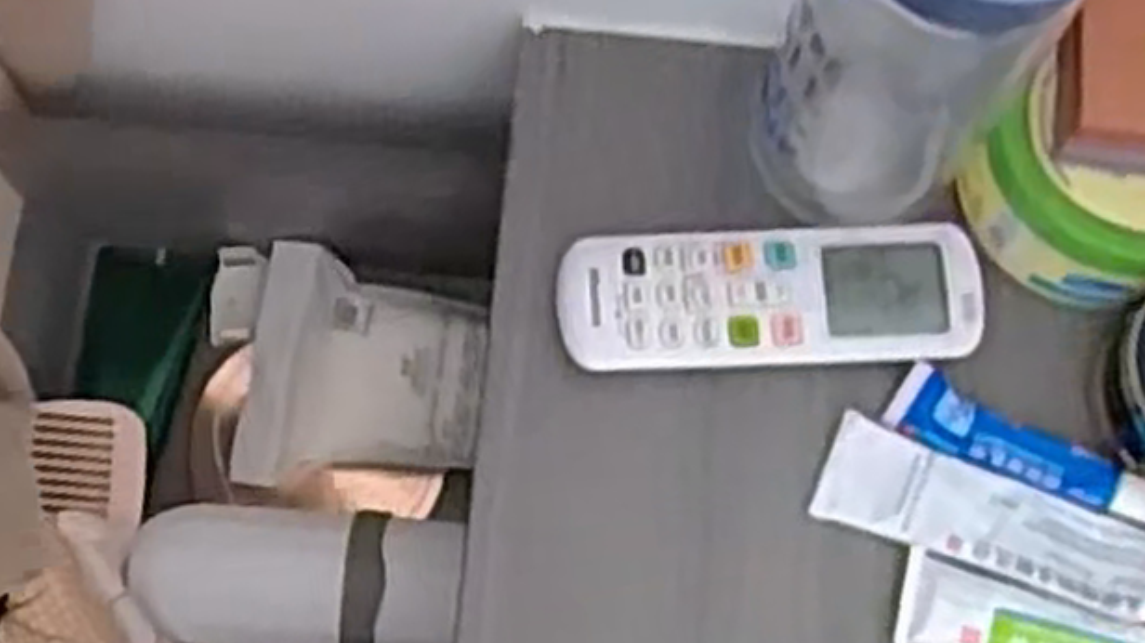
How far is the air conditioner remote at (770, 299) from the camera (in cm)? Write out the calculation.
Edge pixels: (555, 307), (985, 289)
Actual size ≈ 14.9 cm
Size in pixels = sqrt((985 - 555)^2 + (307 - 289)^2) = 430 px
Focal length ≈ 1480 px
Depth = focal length * actual size / size in pixels = 1480 * 14.9 / 430 = 51.3 cm
